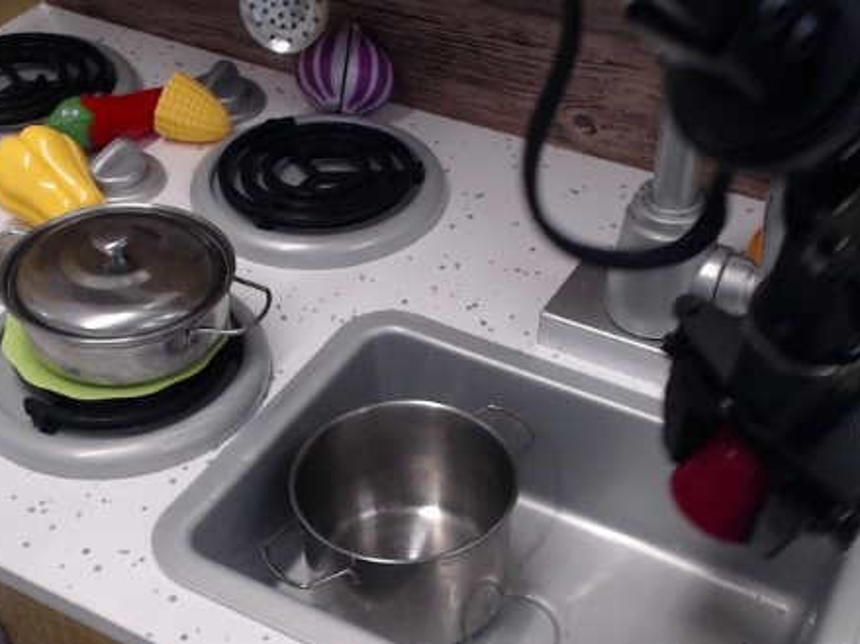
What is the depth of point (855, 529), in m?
0.400
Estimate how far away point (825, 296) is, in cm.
34.0
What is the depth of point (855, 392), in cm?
40.2
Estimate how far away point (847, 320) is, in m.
0.345
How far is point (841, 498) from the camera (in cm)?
40.4
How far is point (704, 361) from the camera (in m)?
0.427
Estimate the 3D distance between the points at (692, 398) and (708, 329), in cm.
2.6
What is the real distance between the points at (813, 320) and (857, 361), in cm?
2.1
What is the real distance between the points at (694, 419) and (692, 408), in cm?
1.2
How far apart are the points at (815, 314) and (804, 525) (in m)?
0.088
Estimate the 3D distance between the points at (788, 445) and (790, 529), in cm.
3.3
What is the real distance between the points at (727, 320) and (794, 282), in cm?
7.1
